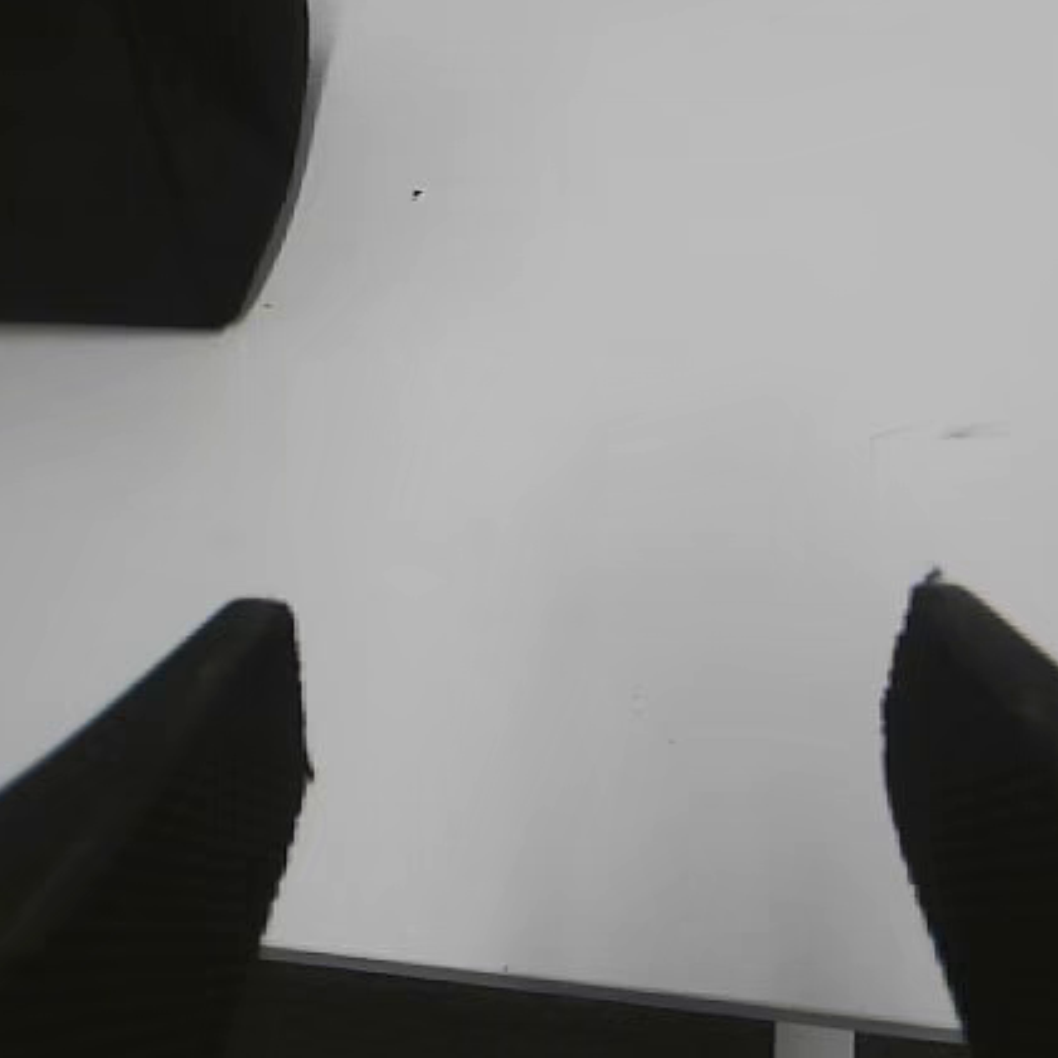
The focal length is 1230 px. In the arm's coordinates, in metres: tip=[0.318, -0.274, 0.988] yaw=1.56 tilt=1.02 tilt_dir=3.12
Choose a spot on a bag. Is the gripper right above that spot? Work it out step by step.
Bag: at (59, 104)
Going straight down, the gripper lands at: (570, 1042)
Gap right in the image ~ -0.150 m
Gap up in the image ~ 0.239 m
Image right, in the arm's axes = (cos(yaw), sin(yaw)) = (cos(1.56), sin(1.56)) = (0.011, 1.000)
Image up, in the arm's axes = (-sin(yaw), cos(yaw)) = (-1.000, 0.011)
Move = gap right * image right + gap up * image up = -0.150 * (0.011, 1.000) + 0.239 * (-1.000, 0.011) = (-0.241, -0.147) m
Goal = tip + move = (0.318, -0.274) + (-0.241, -0.147) = (0.077, -0.421) m
Distance to move = sqrt((-0.241)**2 + (-0.147)**2) = 0.282 m
Lined up (within 0.02 m)? 0.282 >= 0.02, so no
